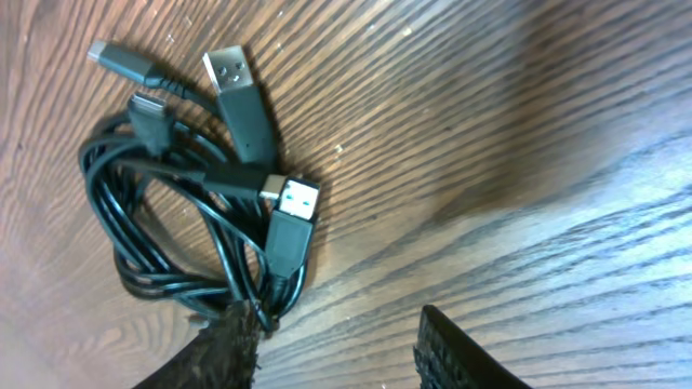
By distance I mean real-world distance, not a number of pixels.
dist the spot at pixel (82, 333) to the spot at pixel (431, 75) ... 49.3 cm
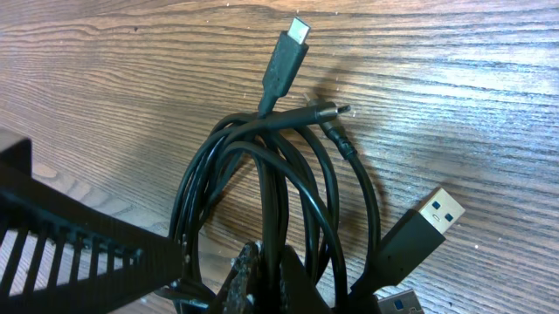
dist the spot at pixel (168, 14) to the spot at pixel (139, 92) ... 6.7 cm
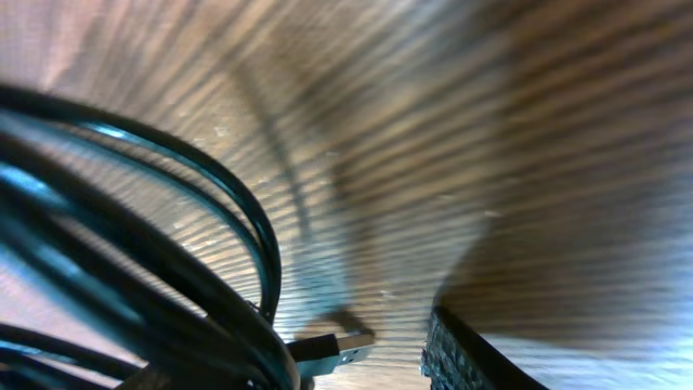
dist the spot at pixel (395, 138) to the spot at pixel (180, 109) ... 7.1 cm
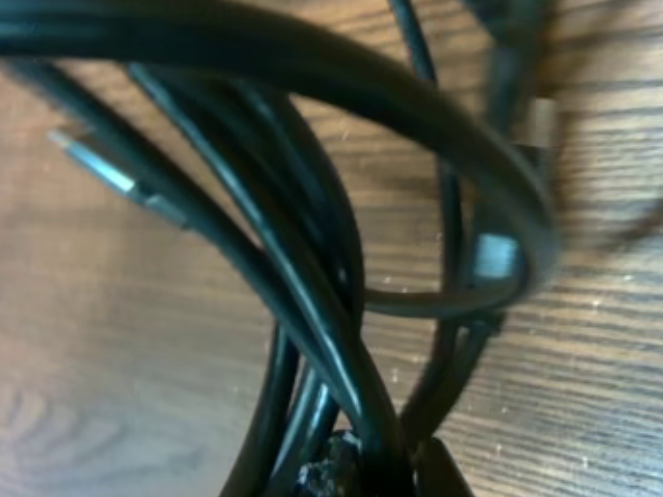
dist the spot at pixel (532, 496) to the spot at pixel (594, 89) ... 9.6 cm
